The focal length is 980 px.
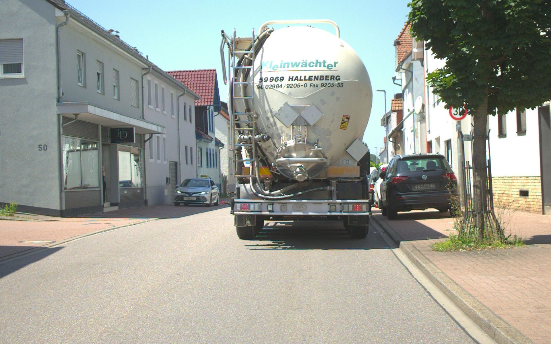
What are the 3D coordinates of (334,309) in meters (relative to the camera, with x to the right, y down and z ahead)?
(0.61, 1.40, 9.82)

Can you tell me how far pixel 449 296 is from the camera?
10673mm

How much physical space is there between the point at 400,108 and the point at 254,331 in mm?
71223

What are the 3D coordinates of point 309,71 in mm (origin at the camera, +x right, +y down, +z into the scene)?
(579, -1582, 16079)

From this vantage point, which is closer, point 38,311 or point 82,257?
point 38,311

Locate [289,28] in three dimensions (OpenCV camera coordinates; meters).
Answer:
(0.26, -2.34, 16.46)

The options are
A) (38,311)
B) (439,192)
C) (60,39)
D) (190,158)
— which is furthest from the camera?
(190,158)

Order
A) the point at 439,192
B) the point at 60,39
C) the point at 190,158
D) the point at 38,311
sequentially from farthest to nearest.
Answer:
the point at 190,158
the point at 60,39
the point at 439,192
the point at 38,311

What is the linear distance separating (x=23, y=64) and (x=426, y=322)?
25999 millimetres

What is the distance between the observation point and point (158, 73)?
161 feet

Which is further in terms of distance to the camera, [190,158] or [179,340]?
[190,158]

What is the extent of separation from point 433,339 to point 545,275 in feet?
12.1

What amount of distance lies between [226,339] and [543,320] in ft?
8.92

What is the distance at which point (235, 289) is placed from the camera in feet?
37.3

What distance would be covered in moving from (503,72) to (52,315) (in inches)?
345

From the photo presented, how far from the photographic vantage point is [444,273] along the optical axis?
12.1m

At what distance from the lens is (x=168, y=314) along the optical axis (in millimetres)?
9445

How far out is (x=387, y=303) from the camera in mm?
10145

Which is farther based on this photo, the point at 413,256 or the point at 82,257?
the point at 82,257

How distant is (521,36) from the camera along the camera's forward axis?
13.9 meters

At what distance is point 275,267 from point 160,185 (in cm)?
3547

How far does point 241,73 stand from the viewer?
641 inches

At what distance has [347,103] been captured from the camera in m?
16.1
